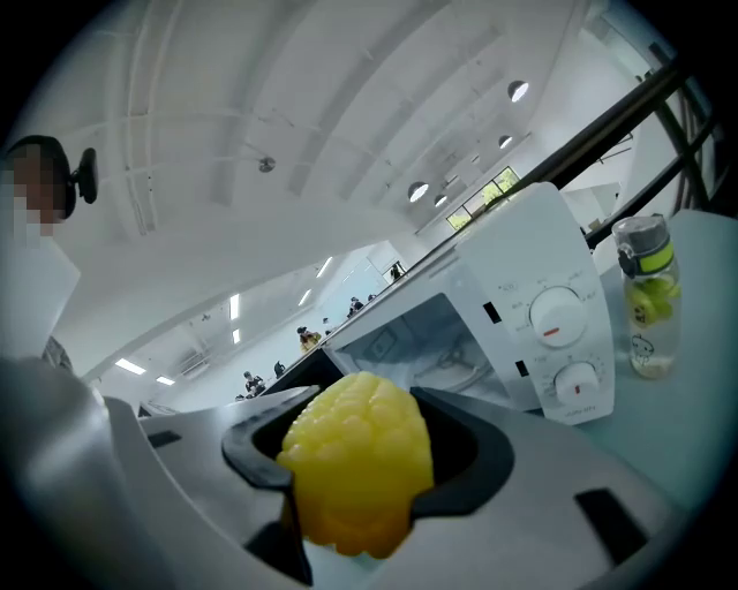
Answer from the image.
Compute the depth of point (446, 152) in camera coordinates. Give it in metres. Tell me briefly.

Somewhere near 3.57 m.

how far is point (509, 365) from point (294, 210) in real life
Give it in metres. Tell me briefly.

Straight line: 3.37 m.

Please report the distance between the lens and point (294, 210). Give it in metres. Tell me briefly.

Roughly 2.73 m.

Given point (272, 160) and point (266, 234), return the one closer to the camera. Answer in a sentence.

It's point (272, 160).

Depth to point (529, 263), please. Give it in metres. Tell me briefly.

Around 0.09 m.

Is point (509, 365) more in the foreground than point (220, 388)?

yep

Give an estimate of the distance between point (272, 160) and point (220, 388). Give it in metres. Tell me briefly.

5.55 m or so.

